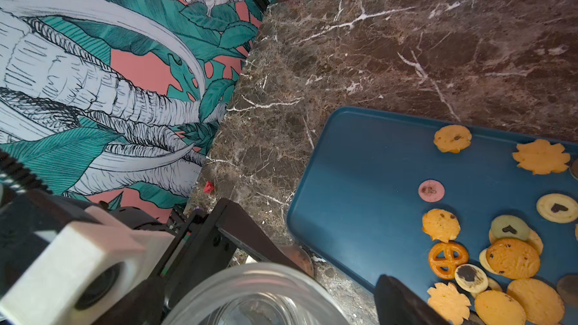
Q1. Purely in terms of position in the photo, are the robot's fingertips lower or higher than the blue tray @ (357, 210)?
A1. Lower.

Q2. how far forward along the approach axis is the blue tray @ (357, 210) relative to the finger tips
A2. 0.249 m.

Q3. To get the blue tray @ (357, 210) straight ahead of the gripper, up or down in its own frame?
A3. Down.

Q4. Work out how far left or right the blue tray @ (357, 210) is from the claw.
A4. Right by 0.160 m.

